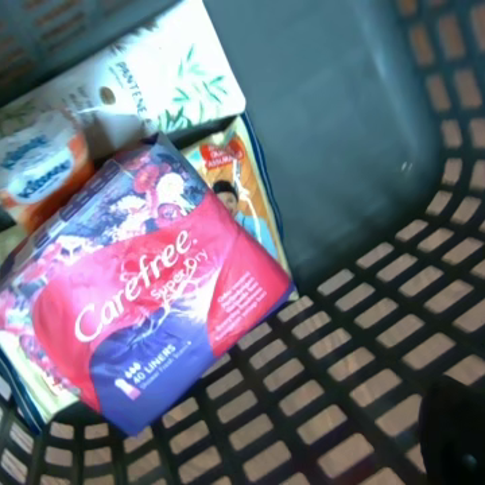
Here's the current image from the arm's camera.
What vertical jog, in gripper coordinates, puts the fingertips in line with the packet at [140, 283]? Shift 4.4cm down.
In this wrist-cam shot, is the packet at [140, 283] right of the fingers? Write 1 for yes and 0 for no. 0
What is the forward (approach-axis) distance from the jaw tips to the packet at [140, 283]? 12.1cm along the approach axis.
